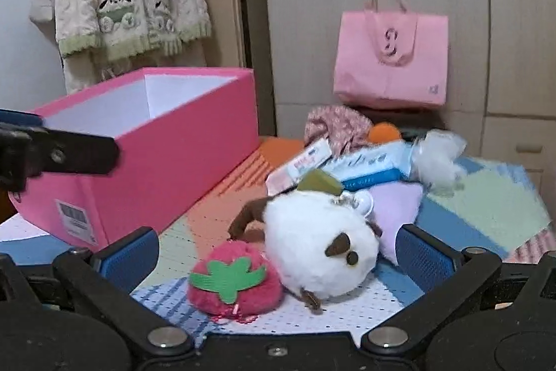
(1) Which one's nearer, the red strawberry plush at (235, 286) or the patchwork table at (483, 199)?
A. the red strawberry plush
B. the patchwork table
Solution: A. the red strawberry plush
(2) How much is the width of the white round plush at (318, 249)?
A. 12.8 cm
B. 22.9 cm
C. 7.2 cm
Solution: C. 7.2 cm
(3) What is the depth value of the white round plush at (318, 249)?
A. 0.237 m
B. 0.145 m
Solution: A. 0.237 m
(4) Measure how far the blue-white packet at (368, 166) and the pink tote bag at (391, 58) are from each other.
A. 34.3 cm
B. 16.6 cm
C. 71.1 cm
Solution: C. 71.1 cm
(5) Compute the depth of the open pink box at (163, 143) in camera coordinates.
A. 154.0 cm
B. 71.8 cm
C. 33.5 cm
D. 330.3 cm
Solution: C. 33.5 cm
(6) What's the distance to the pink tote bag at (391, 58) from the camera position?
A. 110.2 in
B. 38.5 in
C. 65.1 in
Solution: B. 38.5 in
